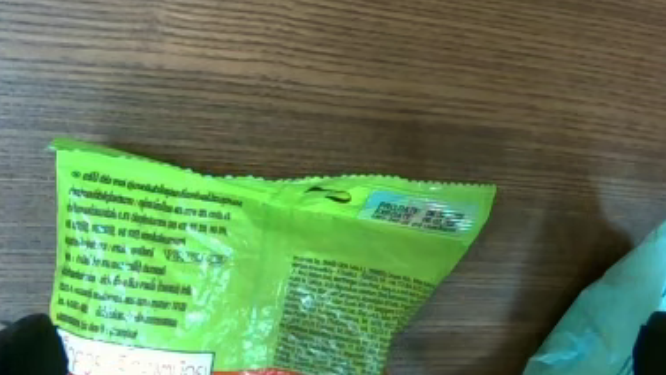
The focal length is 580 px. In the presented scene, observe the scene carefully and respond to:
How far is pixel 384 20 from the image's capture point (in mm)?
214

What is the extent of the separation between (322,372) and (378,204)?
0.06m

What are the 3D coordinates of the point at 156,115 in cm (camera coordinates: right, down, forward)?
(-6.1, -2.5, 20.0)

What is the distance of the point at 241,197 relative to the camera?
181mm

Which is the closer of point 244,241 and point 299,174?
point 244,241

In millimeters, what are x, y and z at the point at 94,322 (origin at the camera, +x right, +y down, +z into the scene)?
(-71, 40, 176)

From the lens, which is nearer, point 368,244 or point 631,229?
point 368,244

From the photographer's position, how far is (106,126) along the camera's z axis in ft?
0.65

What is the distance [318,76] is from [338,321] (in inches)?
3.42

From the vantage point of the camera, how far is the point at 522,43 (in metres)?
0.23

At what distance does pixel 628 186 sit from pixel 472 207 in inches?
3.61

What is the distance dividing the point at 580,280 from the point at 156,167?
0.18 m

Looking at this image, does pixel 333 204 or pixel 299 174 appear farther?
pixel 299 174

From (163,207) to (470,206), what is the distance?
0.338ft

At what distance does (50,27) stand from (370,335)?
14.7cm

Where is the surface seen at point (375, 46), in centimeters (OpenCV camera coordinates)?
(1.6, -5.3, 21.4)

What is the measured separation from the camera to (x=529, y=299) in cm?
24.3

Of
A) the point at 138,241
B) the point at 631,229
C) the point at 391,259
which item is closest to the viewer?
the point at 138,241

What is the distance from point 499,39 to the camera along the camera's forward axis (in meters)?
0.23

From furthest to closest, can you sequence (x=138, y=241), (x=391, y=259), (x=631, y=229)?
(x=631, y=229), (x=391, y=259), (x=138, y=241)

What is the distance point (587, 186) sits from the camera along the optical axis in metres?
0.24

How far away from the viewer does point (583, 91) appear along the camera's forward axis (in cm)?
23.6

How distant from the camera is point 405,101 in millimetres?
220
